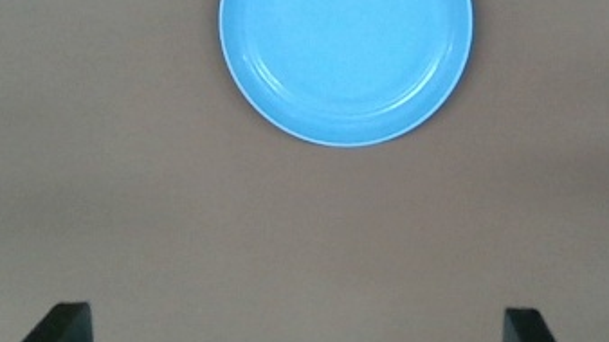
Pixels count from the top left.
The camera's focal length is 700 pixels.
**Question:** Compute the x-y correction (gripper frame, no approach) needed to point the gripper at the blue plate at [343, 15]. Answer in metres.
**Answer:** Right: 0.009 m / up: 0.058 m.

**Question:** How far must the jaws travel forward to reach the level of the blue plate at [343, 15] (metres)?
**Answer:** Approx. 0.414 m.

